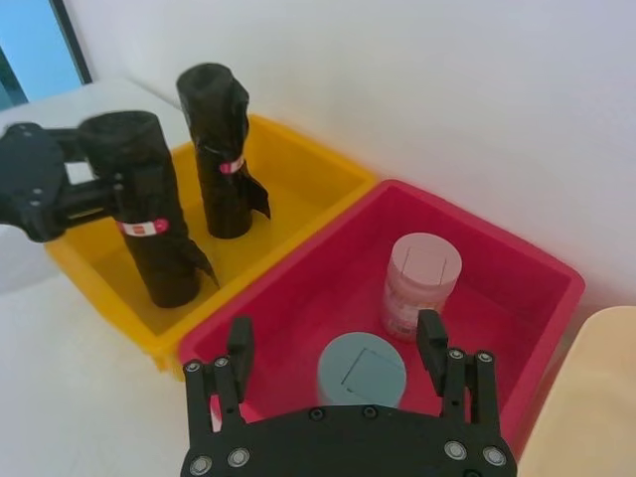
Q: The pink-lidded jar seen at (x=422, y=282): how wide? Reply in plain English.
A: I'd estimate 46 mm.
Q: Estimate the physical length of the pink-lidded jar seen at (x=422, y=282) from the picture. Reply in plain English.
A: 85 mm, roughly.
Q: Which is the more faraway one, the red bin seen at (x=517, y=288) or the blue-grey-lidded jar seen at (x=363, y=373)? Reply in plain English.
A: That's the red bin.
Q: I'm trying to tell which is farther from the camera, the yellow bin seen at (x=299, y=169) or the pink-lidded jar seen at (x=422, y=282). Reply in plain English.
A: I think the yellow bin.
